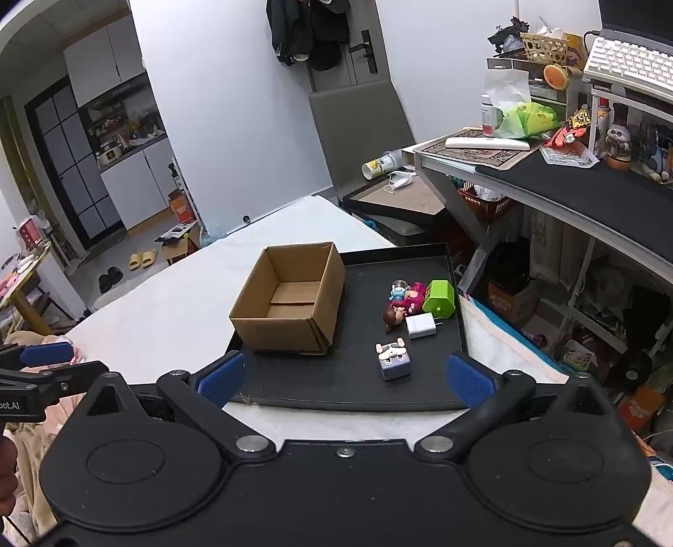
### I need the depth offset of the spot at (502, 265) relative to the spot at (455, 426), please. (Unit: m)
0.776 m

### Of the spot at (528, 280) and the spot at (484, 417), which has the smaller depth?
The spot at (484, 417)

### What is the depth value of the spot at (552, 120) (m)?
0.458 m

### The spot at (442, 455) or the spot at (177, 288): which one is farther away from the camera?
The spot at (177, 288)

